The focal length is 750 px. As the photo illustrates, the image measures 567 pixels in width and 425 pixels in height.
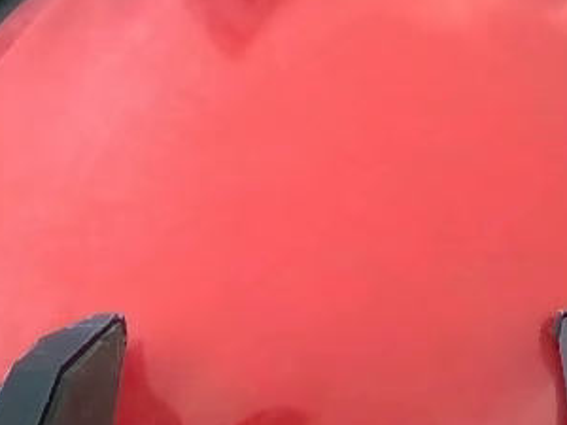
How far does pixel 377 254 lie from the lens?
0.142 metres

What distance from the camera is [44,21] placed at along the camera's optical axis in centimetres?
16.8

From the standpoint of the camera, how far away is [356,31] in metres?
0.163

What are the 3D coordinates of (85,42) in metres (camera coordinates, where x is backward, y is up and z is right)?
(-0.166, 0.036, -0.043)

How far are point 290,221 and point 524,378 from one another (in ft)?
0.172

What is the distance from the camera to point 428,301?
13.7cm

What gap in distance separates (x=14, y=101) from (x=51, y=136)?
0.041ft

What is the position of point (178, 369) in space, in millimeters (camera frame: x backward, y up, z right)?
(-135, -29, -19)

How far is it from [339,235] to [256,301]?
0.067ft

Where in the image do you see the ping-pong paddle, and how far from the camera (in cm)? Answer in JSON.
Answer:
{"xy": [310, 184], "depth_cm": 14.9}

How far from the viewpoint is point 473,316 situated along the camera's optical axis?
0.136 m

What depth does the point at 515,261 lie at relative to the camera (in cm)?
14.0

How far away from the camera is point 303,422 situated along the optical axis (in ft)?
0.425

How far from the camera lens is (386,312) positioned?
0.449ft

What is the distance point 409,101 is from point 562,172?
3.3 centimetres
